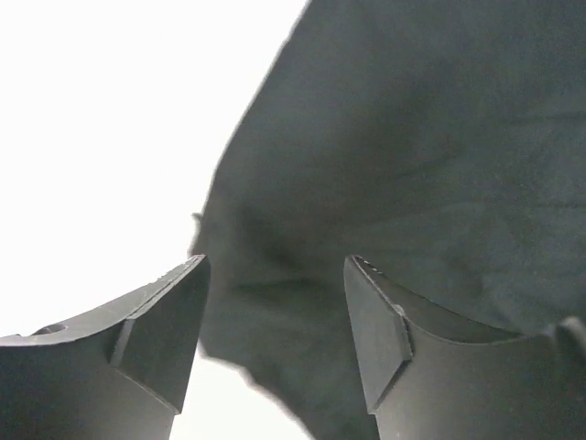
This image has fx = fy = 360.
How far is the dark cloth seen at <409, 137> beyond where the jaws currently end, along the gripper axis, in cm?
I'd say 5.6 centimeters.
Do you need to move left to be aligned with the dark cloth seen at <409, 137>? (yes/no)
no
